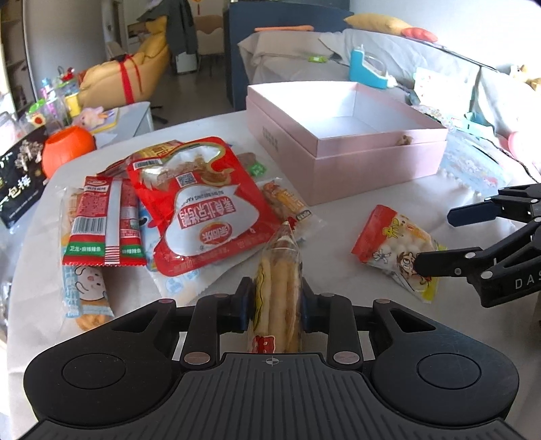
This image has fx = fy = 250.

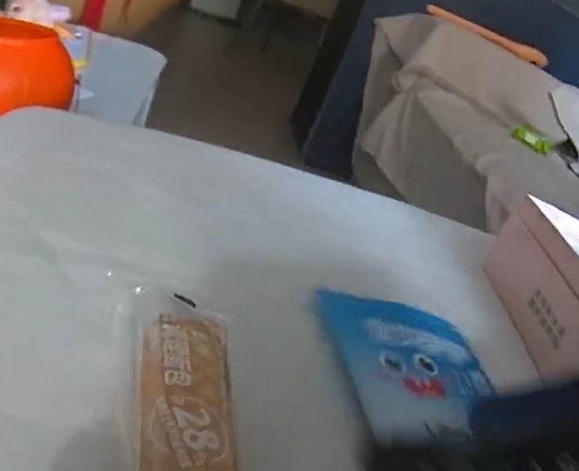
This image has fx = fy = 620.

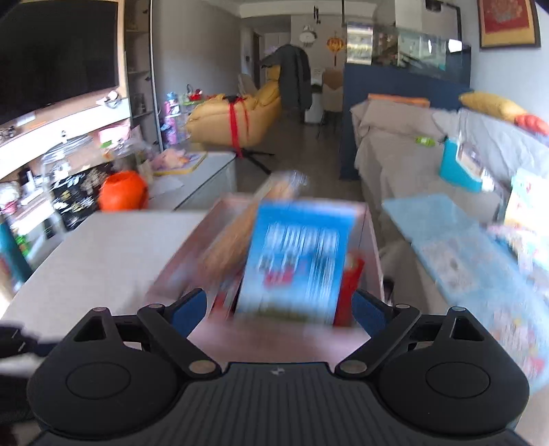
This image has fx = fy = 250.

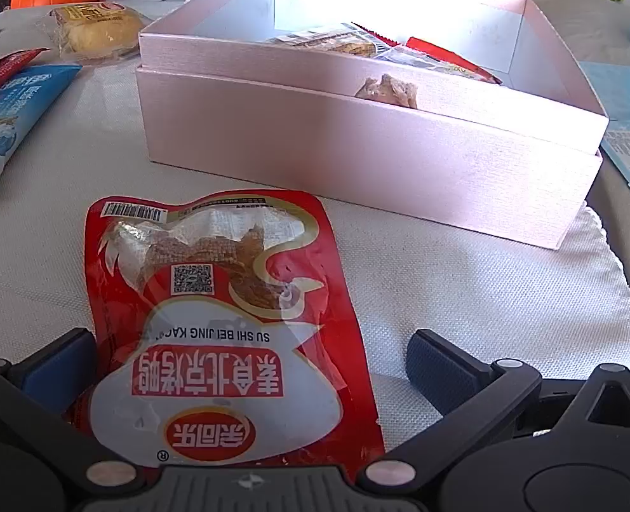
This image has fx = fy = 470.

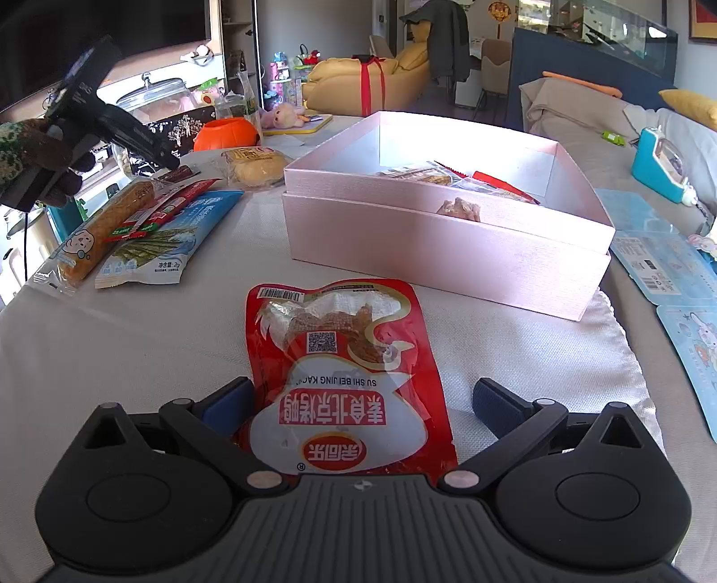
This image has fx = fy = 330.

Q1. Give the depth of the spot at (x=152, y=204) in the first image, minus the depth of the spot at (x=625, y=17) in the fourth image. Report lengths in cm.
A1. -70.8 cm

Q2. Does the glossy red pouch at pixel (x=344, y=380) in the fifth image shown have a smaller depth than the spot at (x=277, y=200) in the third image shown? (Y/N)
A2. Y

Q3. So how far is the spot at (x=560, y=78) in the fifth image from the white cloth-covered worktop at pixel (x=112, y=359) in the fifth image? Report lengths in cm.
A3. ~188.5 cm

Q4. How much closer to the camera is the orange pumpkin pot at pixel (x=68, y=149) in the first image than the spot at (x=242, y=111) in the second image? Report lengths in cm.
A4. 197.1 cm

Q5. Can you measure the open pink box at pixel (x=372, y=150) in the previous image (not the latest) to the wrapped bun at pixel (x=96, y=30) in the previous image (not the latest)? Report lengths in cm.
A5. ~23.0 cm

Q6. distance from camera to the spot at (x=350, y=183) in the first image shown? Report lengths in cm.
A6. ~23.5 cm

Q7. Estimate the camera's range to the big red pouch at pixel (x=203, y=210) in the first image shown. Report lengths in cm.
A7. ~17.7 cm

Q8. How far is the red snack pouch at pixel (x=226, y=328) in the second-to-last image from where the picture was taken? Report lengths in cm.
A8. ~13.4 cm

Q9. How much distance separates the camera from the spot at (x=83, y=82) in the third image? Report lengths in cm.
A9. ~142.4 cm

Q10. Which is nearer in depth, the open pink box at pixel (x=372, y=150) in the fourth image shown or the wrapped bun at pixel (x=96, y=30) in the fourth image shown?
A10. the open pink box

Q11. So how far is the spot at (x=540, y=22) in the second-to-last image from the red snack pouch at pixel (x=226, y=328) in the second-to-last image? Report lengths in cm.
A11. ~26.9 cm

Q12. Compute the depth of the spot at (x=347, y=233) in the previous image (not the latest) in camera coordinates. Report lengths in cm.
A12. ~19.5 cm

